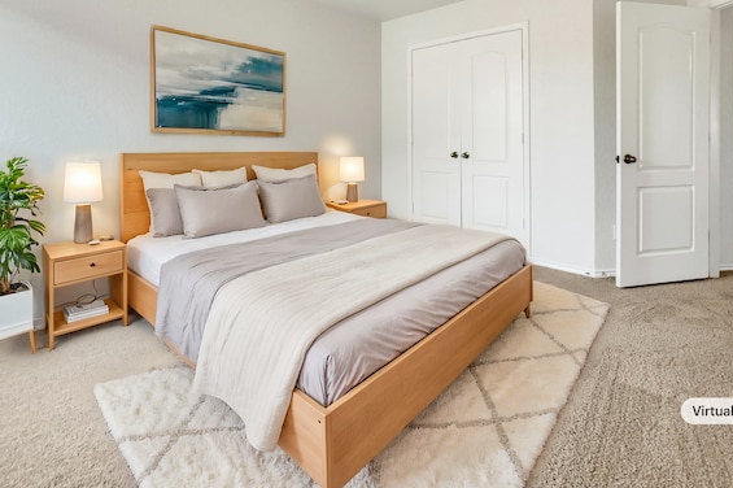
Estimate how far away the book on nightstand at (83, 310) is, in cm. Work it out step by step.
Edge pixels: (64, 316), (108, 305)
Actual span ≈ 27.6 cm
Span in pixels = √((108 − 64)² + (316 − 305)²) = 45 px
Focal length ≈ 400 px
Depth = focal length × actual span / span in pixels = 400 × 27.6 / 45 = 245.3 cm
